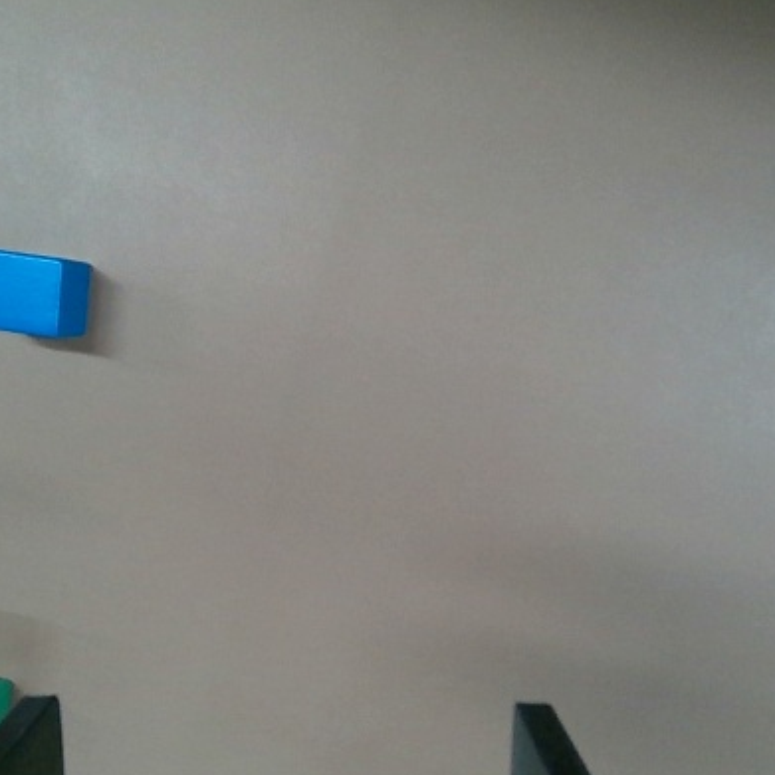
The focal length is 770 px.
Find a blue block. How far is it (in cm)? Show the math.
Location: (34, 294)
Endpoints: (31, 333), (39, 256)
Apparent span = √((39 − 31)² + (333 − 256)²) = 77 px
Real span ≈ 4.8 cm
Depth = focal length × real span ÷ apparent span = 770 × 4.8 ÷ 77 = 48.0 cm
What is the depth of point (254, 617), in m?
0.56
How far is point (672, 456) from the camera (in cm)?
52.5
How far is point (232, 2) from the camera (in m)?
0.49
